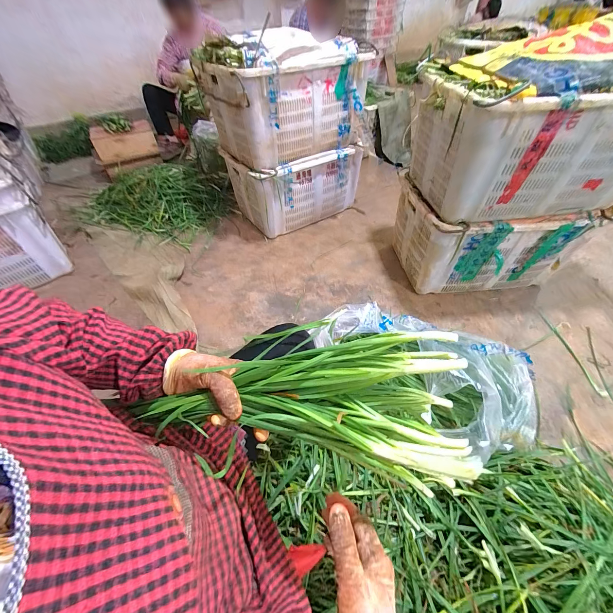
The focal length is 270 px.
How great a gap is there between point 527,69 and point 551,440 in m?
1.038

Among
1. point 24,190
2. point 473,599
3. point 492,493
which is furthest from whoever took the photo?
point 24,190

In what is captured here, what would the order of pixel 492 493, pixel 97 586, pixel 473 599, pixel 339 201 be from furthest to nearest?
pixel 339 201 > pixel 492 493 > pixel 473 599 > pixel 97 586

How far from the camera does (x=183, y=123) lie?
2.186m

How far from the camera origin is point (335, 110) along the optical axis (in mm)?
1203

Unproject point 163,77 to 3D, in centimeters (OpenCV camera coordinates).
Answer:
(-100.5, -161.6, 194.8)

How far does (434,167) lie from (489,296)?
0.632m

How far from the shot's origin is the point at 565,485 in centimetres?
56.7

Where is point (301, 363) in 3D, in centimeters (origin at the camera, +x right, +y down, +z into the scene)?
(-0.6, 6.6, 31.7)

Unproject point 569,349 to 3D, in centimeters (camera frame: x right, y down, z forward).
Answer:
(99.7, 16.3, 102.2)

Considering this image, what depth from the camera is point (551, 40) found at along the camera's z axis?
712 mm

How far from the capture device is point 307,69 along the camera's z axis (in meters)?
1.012

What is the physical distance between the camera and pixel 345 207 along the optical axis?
5.285ft

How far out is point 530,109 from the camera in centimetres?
64.6

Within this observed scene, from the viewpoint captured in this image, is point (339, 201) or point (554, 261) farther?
point (339, 201)

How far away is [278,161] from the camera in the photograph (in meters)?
1.193

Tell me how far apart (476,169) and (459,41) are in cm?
139.7

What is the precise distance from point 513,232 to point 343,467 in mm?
942

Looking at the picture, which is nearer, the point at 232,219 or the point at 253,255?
the point at 253,255

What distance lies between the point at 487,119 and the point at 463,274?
57.5 centimetres

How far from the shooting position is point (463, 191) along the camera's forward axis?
83.7 cm

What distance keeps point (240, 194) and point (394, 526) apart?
4.867ft

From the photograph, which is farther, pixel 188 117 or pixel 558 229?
pixel 188 117
